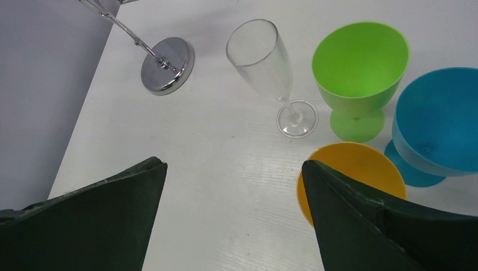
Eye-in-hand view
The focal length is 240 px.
**Question:** Suppose the gripper extends 200 millimeters forward. Do the fingertips end up beyond the point level with the green cup at [362, 53]? Reply YES or NO.
**Answer:** YES.

**Question:** OK, so which way does the green cup at [362, 53] need to be slid to line up with the gripper, left or right in this view?
**Answer:** left

**Question:** Express, in the camera's frame, the shift needed to bring the green cup at [362, 53] to the location of the blue cup at [432, 149]: left/right, up/down, forward/back. (in millimeters) Positive means right and down and forward.
**Answer:** [+85, +103, +12]

